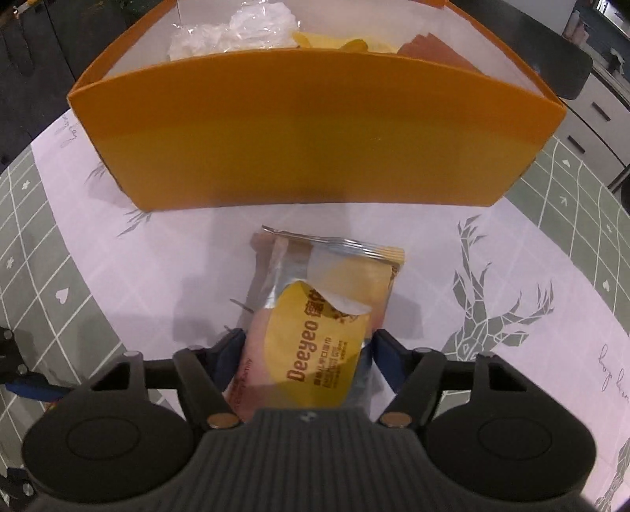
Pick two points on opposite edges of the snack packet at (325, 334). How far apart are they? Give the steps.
Actual span ~ 5.8 cm
Endpoints: (252, 319), (370, 344)
Apparent span = sqrt((370 - 252)**2 + (344 - 319)**2) = 121 px
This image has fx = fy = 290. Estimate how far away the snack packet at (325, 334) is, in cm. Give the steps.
Distance from the camera = focal length * actual span / apparent span = 290 * 5.8 / 121 = 13.9 cm
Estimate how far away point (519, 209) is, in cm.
22.0
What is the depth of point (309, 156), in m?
0.16
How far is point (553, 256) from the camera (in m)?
0.20
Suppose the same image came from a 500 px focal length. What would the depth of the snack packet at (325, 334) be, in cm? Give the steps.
Distance from the camera = focal length * actual span / apparent span = 500 * 5.8 / 121 = 24.0 cm
